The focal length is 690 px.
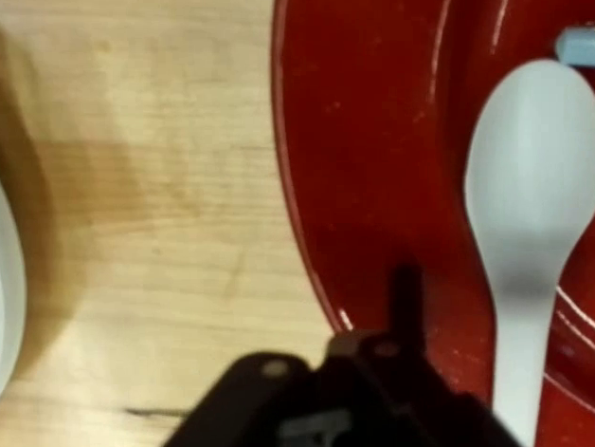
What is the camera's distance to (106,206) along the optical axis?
19.7cm

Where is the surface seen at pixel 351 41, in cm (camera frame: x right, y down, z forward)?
(1.2, -4.0, 15.2)

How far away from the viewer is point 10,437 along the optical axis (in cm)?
23.6

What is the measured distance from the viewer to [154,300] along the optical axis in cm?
20.6

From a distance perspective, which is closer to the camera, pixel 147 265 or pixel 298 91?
pixel 298 91

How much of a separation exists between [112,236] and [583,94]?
0.423 feet

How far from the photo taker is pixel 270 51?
0.551 feet

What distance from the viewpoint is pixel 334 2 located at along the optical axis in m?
0.15

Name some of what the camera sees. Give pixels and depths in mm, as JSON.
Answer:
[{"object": "red plate", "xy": [366, 125], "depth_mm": 155}, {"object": "white spoon", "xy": [535, 165], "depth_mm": 153}]

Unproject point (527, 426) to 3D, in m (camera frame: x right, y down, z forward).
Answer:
(0.058, 0.051, 0.168)

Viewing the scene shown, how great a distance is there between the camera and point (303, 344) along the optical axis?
20.1 centimetres

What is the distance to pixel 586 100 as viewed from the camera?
0.15 metres

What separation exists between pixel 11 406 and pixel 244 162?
11.3cm

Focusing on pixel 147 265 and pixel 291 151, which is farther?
pixel 147 265

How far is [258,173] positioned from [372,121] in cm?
4.1

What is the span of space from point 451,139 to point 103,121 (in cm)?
9.0

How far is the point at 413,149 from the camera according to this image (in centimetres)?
15.5

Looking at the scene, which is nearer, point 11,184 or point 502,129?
point 502,129
